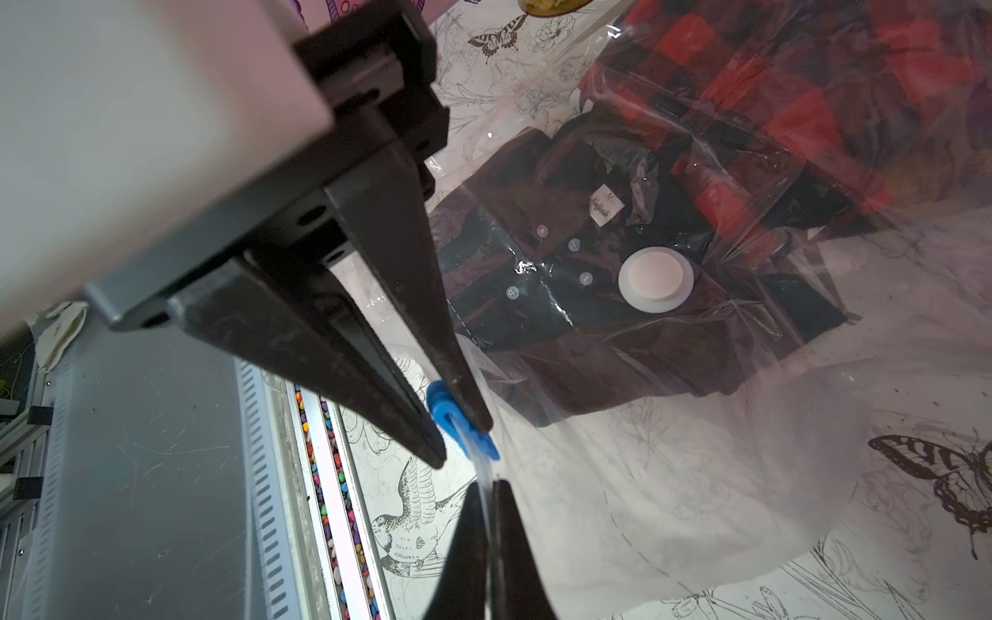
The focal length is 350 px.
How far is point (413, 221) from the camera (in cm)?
8.7
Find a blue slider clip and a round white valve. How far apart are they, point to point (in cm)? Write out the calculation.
Blue slider clip: pixel (446, 412), depth ≈ 10.9 cm
Round white valve: pixel (656, 272), depth ≈ 31.9 cm
Gap in the image plane ≈ 17.8 cm
Depth gap = 31.9 - 10.9 = 21.0 cm
Straight-line distance = √(gap in the image plane² + depth gap²) = √(17.8² + 21.0²) = 27.5 cm
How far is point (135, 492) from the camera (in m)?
0.47
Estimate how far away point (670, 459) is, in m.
0.27
